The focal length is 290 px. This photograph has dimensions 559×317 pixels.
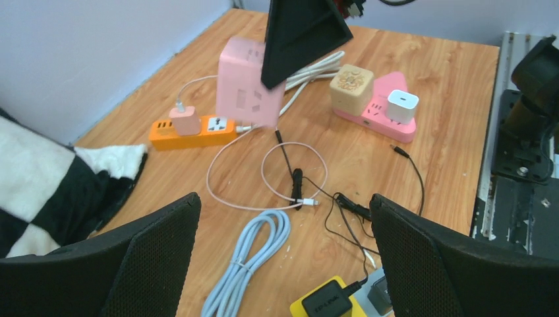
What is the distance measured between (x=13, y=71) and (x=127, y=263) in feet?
1.98

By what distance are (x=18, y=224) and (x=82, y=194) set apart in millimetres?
87

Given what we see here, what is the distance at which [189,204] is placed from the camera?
132mm

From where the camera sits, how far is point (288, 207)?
0.41 m

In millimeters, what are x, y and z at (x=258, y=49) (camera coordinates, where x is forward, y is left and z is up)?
(244, 23, 96)

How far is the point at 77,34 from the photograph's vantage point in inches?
21.38

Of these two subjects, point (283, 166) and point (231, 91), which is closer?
point (231, 91)

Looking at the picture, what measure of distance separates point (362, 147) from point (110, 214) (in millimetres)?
422

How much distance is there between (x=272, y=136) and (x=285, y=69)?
11.59 inches

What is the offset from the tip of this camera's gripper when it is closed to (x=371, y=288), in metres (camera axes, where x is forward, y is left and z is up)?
(0.140, -0.089, -0.111)

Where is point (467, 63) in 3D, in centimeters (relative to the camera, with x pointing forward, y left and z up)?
(58.2, -37.7, 20.3)

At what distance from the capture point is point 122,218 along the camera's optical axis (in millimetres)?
452

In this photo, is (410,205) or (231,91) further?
(410,205)

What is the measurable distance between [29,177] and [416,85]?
0.65m

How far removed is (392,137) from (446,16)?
1.293 ft

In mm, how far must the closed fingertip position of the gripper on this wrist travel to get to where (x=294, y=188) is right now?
283

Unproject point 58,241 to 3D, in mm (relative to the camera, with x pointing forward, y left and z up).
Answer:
(383, 308, -109)

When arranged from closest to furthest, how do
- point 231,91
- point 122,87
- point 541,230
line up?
point 231,91, point 541,230, point 122,87

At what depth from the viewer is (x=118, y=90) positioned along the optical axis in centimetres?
64.5

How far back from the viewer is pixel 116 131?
0.58 metres

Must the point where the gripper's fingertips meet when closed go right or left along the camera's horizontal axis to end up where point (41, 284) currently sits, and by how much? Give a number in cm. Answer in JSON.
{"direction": "left", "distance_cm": 4.6}

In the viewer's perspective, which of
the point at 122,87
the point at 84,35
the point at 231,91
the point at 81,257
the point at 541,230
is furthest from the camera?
the point at 122,87

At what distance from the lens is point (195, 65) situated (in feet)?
2.26

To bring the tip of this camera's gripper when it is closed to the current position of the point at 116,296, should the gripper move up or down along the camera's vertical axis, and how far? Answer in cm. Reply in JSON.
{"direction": "down", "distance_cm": 1.8}

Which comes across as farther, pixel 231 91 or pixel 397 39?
pixel 397 39

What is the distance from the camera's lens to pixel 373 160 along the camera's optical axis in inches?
18.24

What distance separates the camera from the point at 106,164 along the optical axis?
494mm
